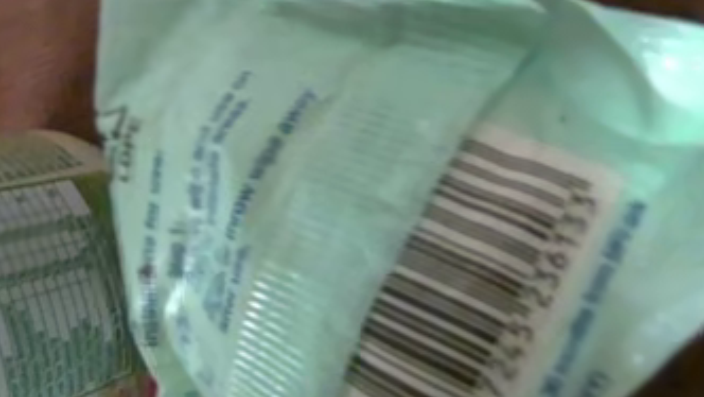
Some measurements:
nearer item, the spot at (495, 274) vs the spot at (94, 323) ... The spot at (495, 274)
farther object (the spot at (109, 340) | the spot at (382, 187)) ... The spot at (109, 340)
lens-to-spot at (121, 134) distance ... 3.7 inches
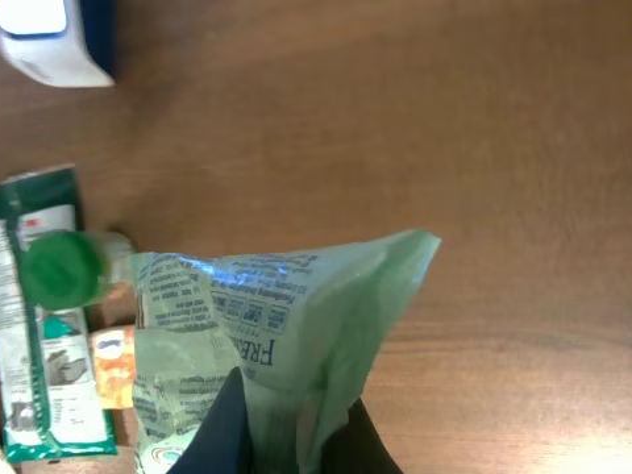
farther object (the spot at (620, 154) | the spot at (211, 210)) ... The spot at (211, 210)
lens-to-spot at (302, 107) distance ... 15.0 inches
